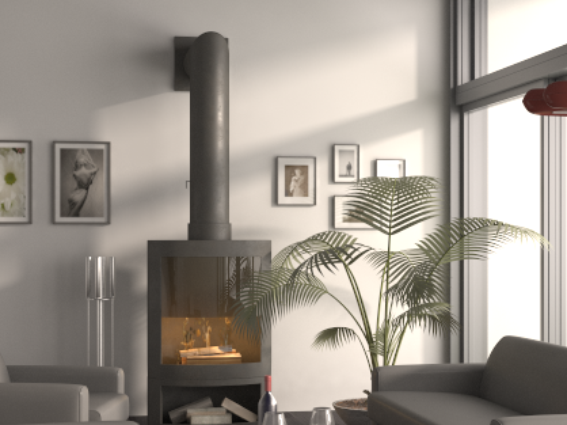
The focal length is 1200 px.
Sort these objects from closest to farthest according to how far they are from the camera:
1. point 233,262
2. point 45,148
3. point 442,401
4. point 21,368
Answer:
point 442,401 → point 21,368 → point 233,262 → point 45,148

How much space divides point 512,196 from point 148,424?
126 inches

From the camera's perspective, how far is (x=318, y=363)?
28.5 ft

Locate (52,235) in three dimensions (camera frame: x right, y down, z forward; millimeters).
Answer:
(-1606, 162, 8385)

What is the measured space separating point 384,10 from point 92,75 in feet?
7.12

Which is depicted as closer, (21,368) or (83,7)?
(21,368)

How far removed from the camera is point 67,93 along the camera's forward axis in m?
8.42

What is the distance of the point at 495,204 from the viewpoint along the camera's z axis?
352 inches

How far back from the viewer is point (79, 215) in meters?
8.40

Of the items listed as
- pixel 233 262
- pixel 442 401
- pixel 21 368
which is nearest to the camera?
pixel 442 401

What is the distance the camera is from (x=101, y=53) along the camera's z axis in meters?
8.47

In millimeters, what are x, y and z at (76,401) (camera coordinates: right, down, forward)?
(-996, 909, 5794)

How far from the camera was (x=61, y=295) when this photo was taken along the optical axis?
330 inches

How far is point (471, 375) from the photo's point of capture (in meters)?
6.69

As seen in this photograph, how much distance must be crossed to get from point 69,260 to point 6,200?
60cm

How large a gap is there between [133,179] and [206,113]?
2.92 ft

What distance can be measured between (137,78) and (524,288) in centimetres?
325

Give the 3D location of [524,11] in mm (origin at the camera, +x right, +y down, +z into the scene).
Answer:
(1806, -1505, 9010)

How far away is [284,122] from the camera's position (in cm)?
868

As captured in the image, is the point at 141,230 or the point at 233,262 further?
the point at 141,230

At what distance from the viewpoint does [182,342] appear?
7972mm

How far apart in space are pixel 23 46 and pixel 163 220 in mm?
1537
